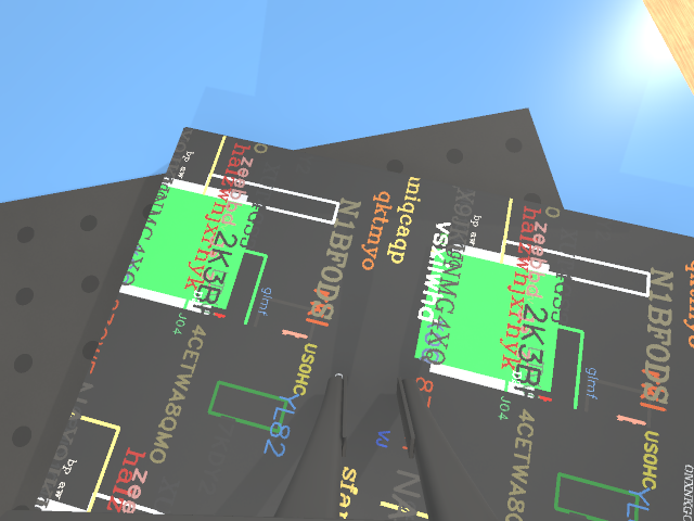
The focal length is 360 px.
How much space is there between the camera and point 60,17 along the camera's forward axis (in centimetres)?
18.8

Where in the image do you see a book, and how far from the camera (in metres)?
(376, 302), 0.137 metres

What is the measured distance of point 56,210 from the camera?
0.532ft

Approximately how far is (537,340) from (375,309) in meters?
0.06

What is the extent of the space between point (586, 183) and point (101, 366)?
215 millimetres

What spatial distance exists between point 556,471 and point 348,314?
0.294 ft

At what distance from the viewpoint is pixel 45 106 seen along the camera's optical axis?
175 millimetres

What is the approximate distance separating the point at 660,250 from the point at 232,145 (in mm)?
179

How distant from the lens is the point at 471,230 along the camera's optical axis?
0.14 metres

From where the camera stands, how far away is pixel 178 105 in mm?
174

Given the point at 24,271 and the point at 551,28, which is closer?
the point at 24,271

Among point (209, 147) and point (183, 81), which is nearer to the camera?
point (209, 147)

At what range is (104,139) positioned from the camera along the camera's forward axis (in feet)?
0.56

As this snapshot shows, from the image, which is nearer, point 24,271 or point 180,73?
point 24,271

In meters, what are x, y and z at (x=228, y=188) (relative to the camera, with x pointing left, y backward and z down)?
(0.050, -0.149, -0.030)

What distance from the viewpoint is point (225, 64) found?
7.05 inches

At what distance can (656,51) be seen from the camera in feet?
0.58

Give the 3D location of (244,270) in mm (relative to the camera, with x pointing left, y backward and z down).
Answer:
(40, -141, 4)
